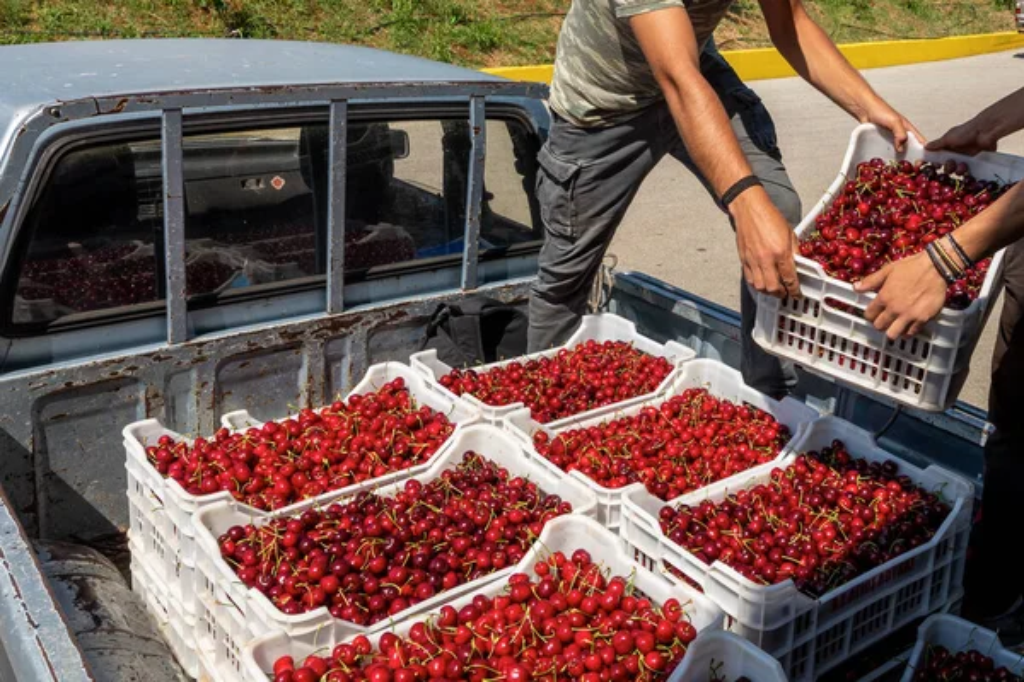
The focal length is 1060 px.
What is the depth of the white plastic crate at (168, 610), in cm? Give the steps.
Endpoints: (130, 556), (199, 665)
Actual span ≈ 38.6 cm
Apparent span = √((199 − 130)² + (665 − 556)²) = 129 px
Depth = focal length × actual span / apparent span = 1060 × 38.6 / 129 = 317.2 cm
